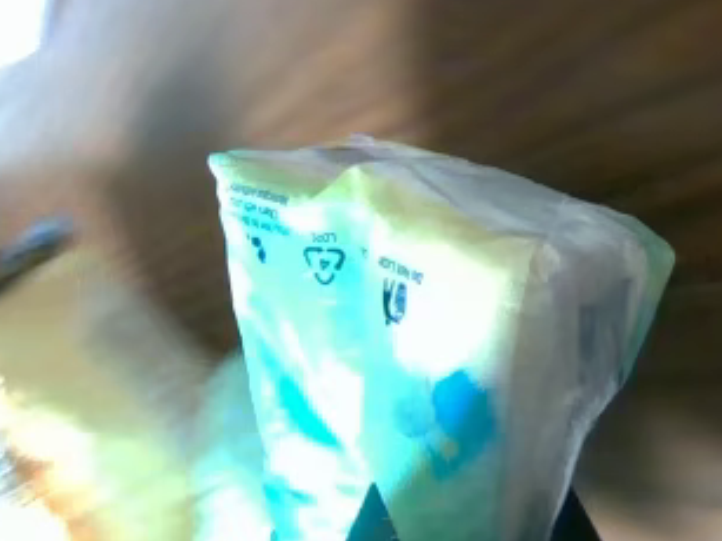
the point at 424,15 further from lens than the point at 523,471
[A] No
[B] Yes
=> B
Estimate how far from the lens the point at 527,81 is.
[A] 17.4 centimeters
[B] 9.3 centimeters
=> B
Looking at this photo, is the point at 636,172 farther from the camera than the point at 259,5?
[A] Yes
[B] No
=> B
does the camera sit more than 23 centimeters from the point at 198,121
[A] No
[B] Yes
=> A
